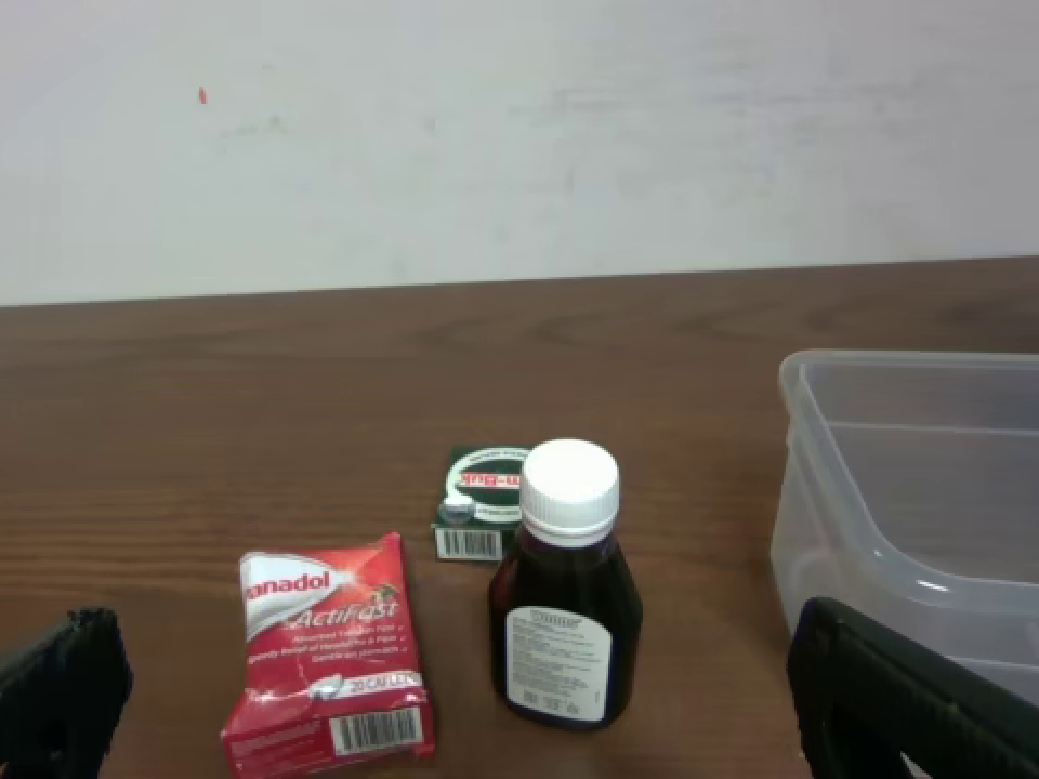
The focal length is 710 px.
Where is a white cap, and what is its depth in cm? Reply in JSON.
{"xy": [568, 468], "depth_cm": 21.4}
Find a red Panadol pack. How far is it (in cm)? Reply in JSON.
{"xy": [332, 710], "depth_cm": 23.7}
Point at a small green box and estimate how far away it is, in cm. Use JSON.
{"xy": [475, 522], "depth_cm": 32.5}
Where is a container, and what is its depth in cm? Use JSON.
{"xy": [951, 516], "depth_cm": 32.2}
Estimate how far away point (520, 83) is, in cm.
53.3
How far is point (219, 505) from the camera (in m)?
0.38
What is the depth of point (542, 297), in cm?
58.3
